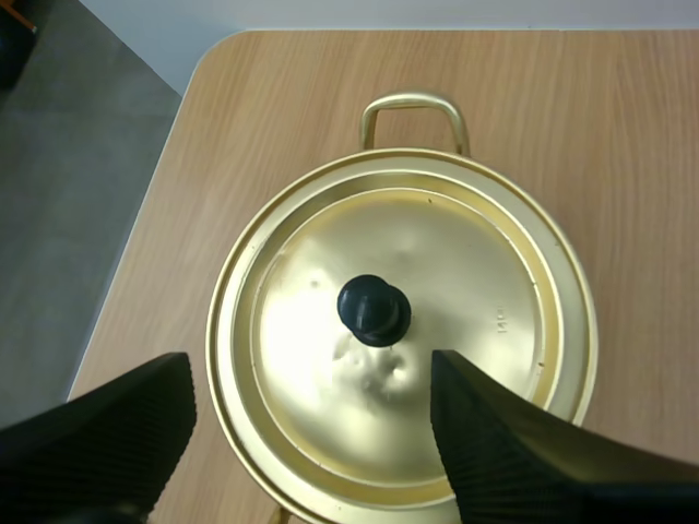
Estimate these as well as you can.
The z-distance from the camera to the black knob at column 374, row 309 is 16.1 cm.
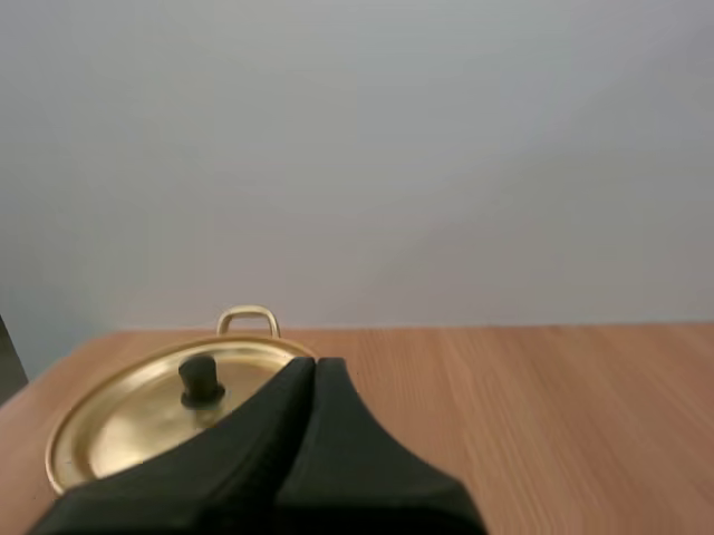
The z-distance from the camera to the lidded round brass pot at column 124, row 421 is 28.3 cm.
